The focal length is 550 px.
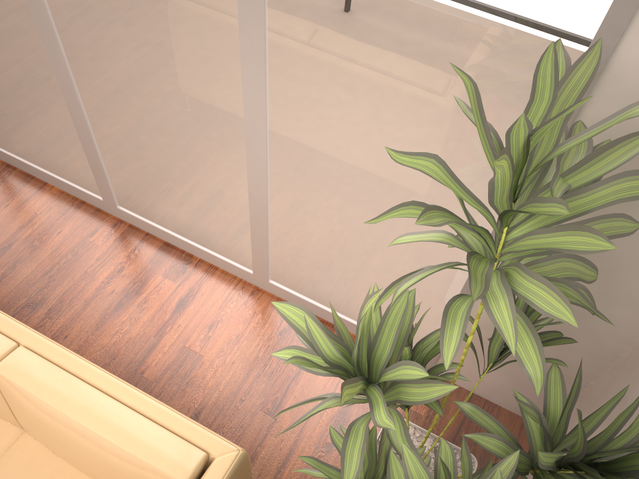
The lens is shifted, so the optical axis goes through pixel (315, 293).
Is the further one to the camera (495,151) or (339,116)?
(339,116)

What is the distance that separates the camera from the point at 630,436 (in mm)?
1312

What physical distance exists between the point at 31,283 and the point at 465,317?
2.60 m

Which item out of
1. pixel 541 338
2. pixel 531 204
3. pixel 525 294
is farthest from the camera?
pixel 541 338

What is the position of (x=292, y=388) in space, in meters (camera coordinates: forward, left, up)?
(2.79, 0.11, -0.49)

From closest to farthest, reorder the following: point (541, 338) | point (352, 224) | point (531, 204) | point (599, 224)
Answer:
point (531, 204), point (599, 224), point (541, 338), point (352, 224)

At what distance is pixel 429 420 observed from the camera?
275 cm

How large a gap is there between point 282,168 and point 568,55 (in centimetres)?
125

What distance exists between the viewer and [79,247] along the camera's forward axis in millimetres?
3176

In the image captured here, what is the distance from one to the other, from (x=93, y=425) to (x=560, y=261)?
1482mm

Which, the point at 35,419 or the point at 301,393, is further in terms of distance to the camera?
the point at 301,393

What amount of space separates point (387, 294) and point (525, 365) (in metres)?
0.38

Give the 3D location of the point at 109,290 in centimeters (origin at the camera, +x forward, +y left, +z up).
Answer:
(303, 113, 1)

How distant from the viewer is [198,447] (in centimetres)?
181

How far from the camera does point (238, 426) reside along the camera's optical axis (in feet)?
8.76

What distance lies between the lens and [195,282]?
10.2ft

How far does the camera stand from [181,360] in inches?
112

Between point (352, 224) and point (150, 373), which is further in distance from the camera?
point (150, 373)

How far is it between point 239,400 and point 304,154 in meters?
1.28

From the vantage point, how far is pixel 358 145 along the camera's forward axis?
1.95 meters

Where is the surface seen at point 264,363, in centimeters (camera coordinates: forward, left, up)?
(286, 27, -37)

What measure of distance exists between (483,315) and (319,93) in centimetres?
114

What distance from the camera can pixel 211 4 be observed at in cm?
180
